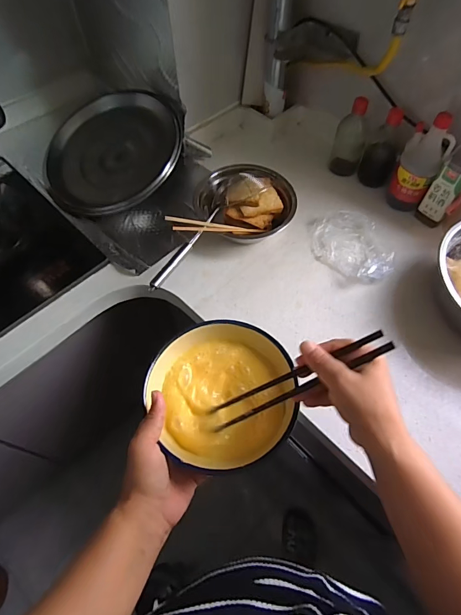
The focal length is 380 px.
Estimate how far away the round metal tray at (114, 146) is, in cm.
89.2
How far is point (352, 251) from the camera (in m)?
0.810
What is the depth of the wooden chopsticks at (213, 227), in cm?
77.2
